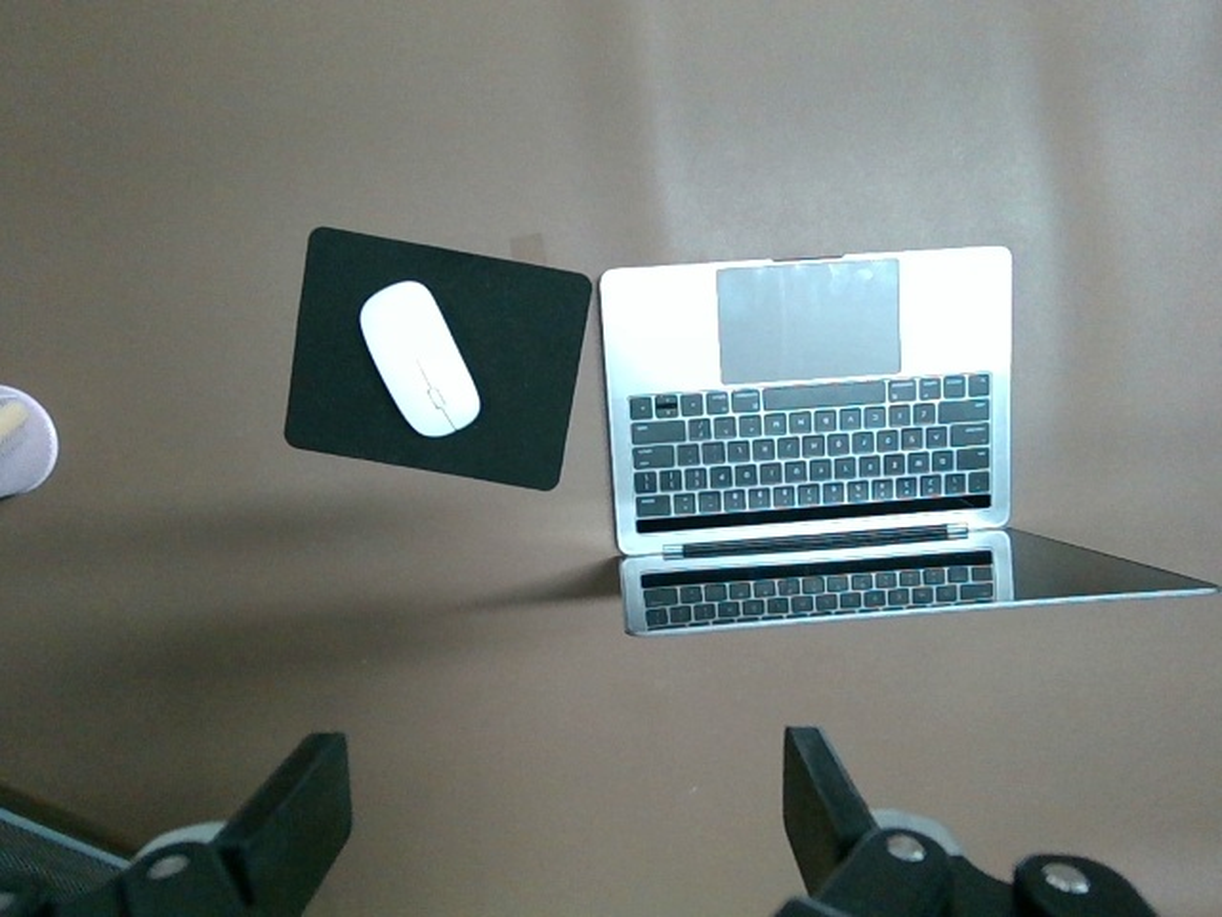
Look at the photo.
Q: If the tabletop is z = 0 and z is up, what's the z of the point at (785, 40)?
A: 0.0 cm.
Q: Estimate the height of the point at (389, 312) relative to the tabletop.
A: 1.8 cm.
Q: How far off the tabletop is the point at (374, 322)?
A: 1.9 cm.
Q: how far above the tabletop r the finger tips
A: 39.7 cm.
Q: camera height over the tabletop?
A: 55.2 cm.
